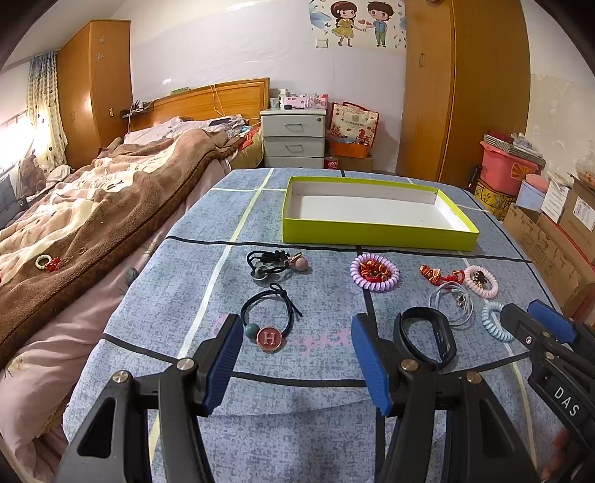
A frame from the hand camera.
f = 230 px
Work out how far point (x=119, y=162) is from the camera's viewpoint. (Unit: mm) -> ~1057 mm
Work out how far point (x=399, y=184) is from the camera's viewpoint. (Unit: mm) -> ~374 mm
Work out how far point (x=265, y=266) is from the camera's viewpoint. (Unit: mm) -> ~237 mm
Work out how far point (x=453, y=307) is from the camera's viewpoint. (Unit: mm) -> ~195 mm
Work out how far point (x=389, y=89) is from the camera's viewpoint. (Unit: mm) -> ~1420 mm
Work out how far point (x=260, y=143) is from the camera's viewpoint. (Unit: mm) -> ~1340 mm
